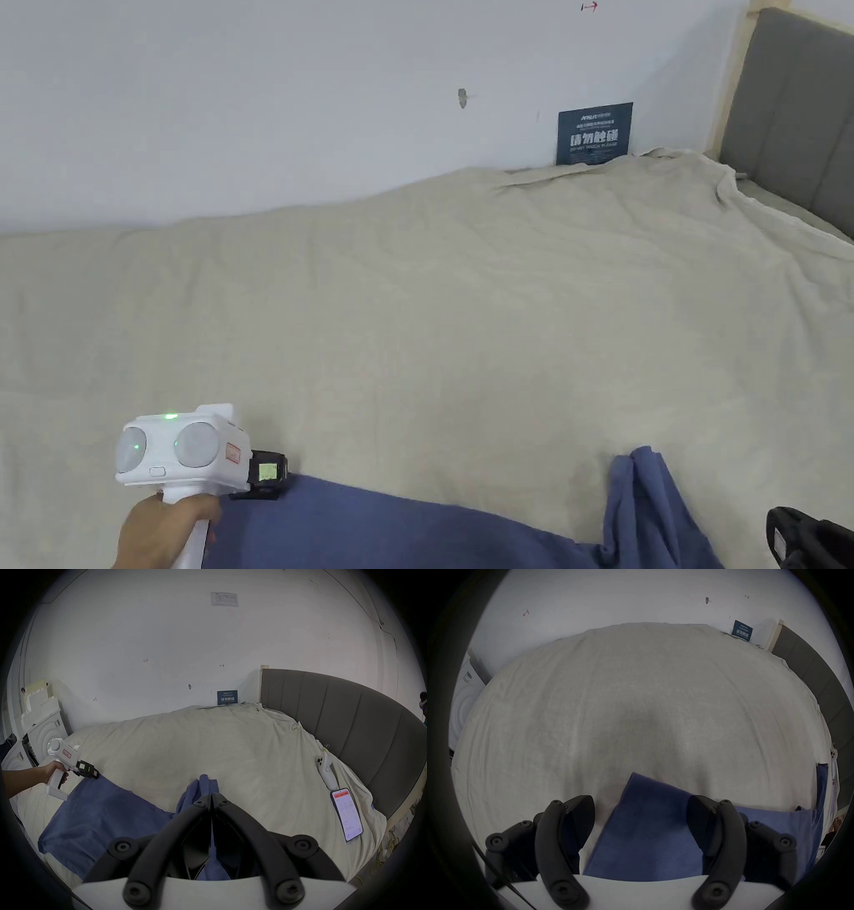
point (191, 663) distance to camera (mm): 866
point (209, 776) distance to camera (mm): 354
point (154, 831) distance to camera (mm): 200
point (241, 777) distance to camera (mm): 341
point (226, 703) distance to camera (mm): 1061
